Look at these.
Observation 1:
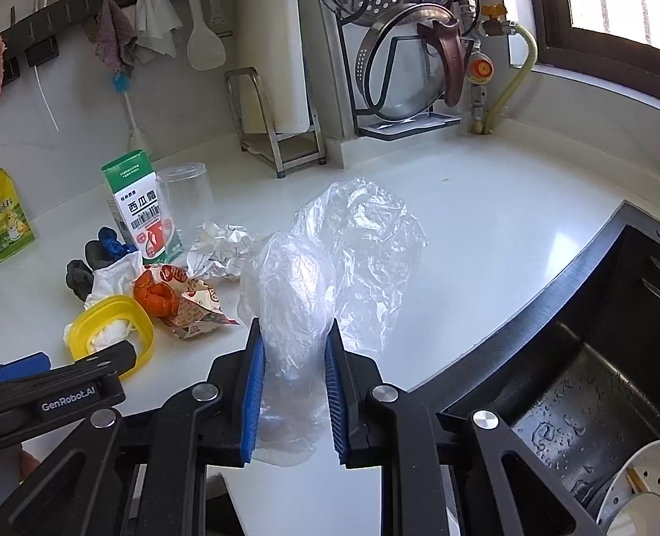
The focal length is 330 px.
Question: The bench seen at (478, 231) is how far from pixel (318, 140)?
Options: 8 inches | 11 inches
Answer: 11 inches

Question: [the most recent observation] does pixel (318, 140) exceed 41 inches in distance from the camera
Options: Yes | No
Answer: No

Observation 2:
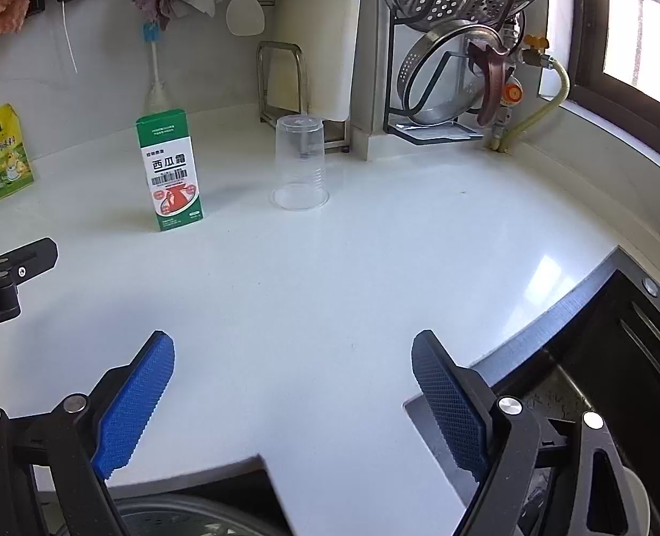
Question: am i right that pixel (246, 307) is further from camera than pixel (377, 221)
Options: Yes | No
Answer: No

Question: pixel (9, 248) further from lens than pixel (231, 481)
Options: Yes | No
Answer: Yes

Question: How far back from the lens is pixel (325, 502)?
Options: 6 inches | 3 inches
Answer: 6 inches

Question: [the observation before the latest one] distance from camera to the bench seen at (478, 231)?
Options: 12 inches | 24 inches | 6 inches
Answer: 12 inches

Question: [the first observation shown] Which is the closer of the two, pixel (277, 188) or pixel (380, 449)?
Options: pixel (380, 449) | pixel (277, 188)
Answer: pixel (380, 449)

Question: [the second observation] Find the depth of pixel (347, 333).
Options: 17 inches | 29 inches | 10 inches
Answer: 10 inches

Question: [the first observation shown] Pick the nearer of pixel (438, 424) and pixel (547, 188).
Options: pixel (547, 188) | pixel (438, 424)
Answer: pixel (438, 424)

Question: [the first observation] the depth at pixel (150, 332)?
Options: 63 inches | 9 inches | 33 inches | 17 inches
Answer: 9 inches

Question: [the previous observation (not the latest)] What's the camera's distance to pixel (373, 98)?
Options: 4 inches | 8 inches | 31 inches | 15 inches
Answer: 15 inches

